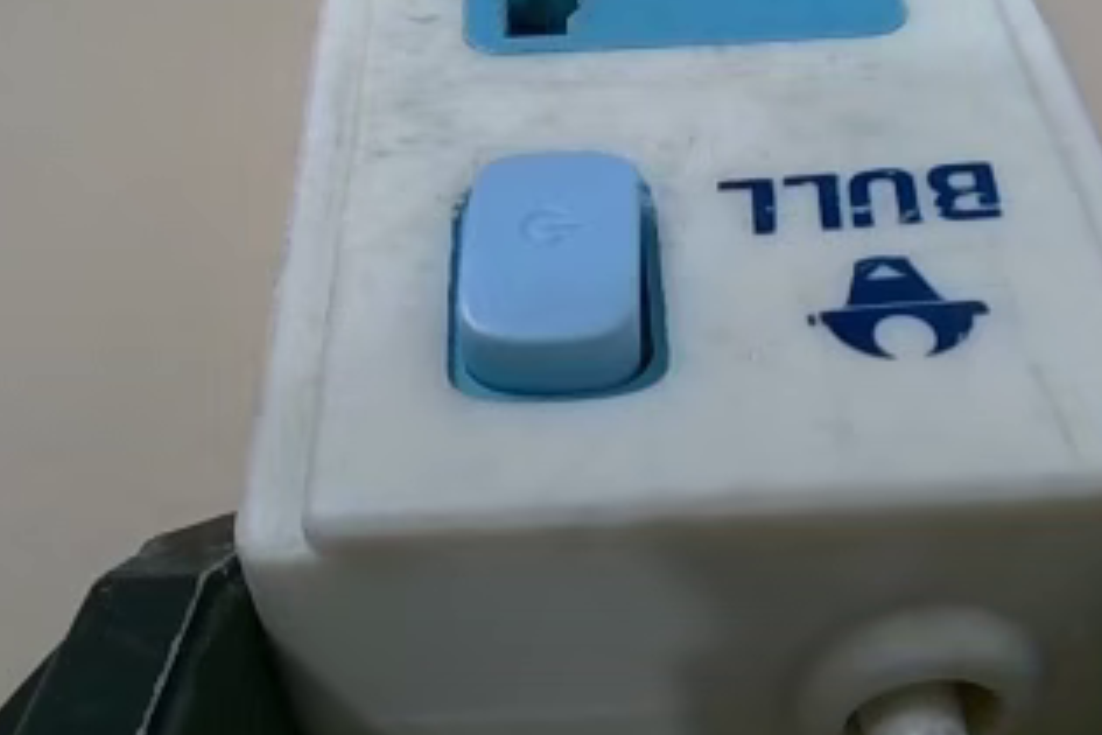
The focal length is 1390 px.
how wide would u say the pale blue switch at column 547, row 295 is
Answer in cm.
1.0
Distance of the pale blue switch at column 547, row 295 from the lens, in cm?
7.6
